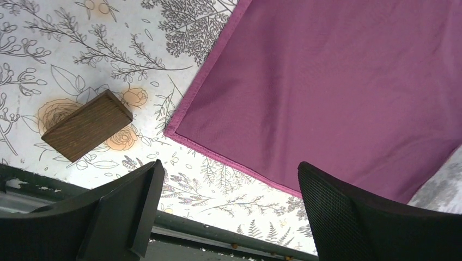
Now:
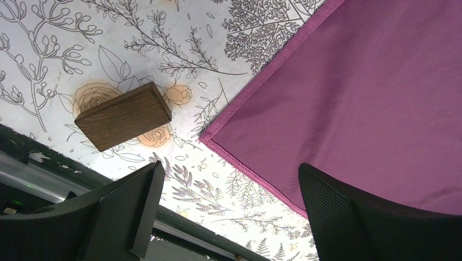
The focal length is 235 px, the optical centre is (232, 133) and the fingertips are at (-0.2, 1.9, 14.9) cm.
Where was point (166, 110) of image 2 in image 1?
[125, 112]
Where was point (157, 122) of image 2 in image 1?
[119, 124]
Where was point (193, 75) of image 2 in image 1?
[144, 76]
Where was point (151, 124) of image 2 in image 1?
[115, 127]
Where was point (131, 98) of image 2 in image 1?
[89, 106]
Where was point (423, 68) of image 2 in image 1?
[348, 34]
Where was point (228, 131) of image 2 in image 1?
[189, 122]
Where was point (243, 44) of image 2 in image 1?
[182, 40]
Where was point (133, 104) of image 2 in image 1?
[93, 112]
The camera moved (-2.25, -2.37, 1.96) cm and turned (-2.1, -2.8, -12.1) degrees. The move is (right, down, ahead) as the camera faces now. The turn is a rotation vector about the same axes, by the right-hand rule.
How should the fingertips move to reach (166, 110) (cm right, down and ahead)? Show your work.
In image 1: (125, 112)
Lens distortion: small
Without the rotation = (125, 112) rotated by (2.1, 2.8, 12.1) degrees = (145, 83)
Parallax in y = 83 - 110 = -27 px
Pixels from centre = 83 - 133 = -50 px
Depth = (focal length × move down - pixels from centre × move ahead) / parallax = (235 × (-2.37) - (-50) × 1.96) / (-27) = (-556.95 - (-98)) / (-27) = -458.95 / (-27) = 17.0 cm
Right of the camera = (x - centre x) × depth / focal length = (166 - 232) × 17.0 / 235 = -4.8 cm
Down from the camera = (y - centre y) × depth / focal length = (110 - 133) × 17.0 / 235 = -1.7 cm
From the fingertips = (right, down, depth) - fingertips = (-4.8, -1.7, 17.0) - (-0.2, 1.9, 14.9) = (-4.6, -3.6, 2.1) cm
If I closed now, would that point be between the fingertips? no
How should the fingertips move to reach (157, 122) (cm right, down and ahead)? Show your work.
In image 1: (119, 124)
Lens distortion: small
Without the rotation = (119, 124) rotated by (2.1, 2.8, 12.1) degrees = (138, 94)
Parallax in y = 94 - 122 = -28 px
Pixels from centre = 94 - 133 = -39 px
Depth = (focal length × move down - pixels from centre × move ahead) / parallax = (235 × (-2.37) - (-39) × 1.96) / (-28) = (-556.95 - (-76.44)) / (-28) = -480.51 / (-28) = 17.2 cm
Right of the camera = (x - centre x) × depth / focal length = (157 - 232) × 17.2 / 235 = -5.5 cm
Down from the camera = (y - centre y) × depth / focal length = (122 - 133) × 17.2 / 235 = -0.8 cm
From the fingertips = (right, down, depth) - fingertips = (-5.5, -0.8, 17.2) - (-0.2, 1.9, 14.9) = (-5.3, -2.7, 2.3) cm
If I closed now, would that point be between the fingertips? no
